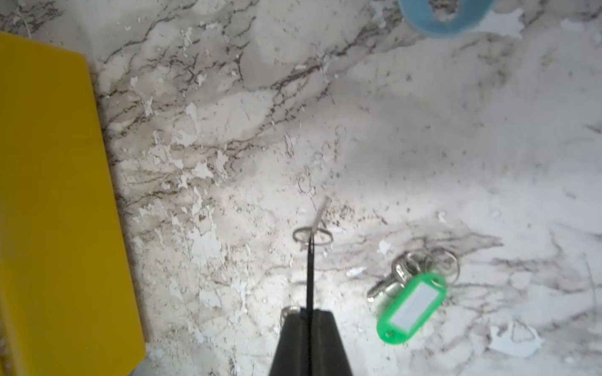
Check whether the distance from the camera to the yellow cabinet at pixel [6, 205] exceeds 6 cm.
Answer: yes
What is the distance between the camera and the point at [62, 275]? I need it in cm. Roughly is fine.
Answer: around 16 cm
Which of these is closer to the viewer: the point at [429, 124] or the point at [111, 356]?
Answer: the point at [429, 124]
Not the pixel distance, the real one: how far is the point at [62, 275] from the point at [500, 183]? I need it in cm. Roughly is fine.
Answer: around 24 cm
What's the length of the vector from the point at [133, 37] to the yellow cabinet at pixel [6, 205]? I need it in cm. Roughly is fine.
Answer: around 11 cm
